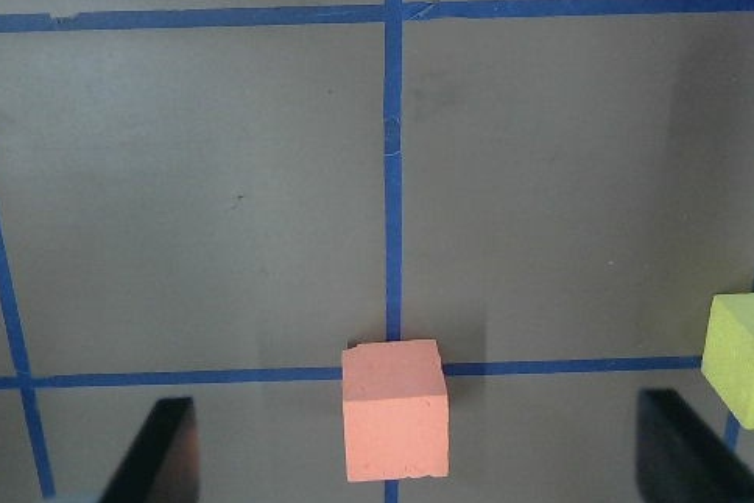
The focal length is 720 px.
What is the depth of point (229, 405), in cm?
48.8
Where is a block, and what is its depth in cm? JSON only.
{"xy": [394, 397], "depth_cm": 41.7}
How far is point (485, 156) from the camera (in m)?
0.43
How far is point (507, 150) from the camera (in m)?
0.43
